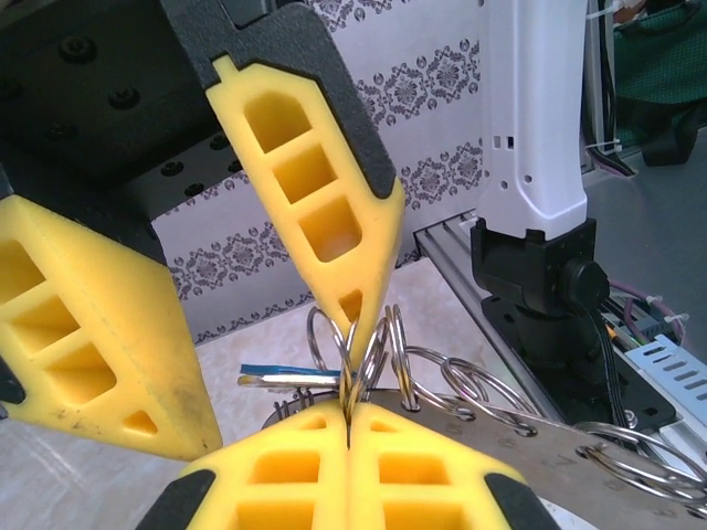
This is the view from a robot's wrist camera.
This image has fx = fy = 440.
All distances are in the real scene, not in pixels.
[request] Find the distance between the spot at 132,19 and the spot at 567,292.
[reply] Somewhere around 30.0 cm.
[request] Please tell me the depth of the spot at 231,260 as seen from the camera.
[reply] I'd estimate 65.0 cm.
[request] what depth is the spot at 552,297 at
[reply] I'd estimate 30.9 cm.
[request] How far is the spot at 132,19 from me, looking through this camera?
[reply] The camera is 8.4 cm from the spot at 132,19.
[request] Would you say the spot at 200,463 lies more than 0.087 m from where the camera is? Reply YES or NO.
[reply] NO
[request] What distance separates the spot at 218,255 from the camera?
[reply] 64.3 cm or so.
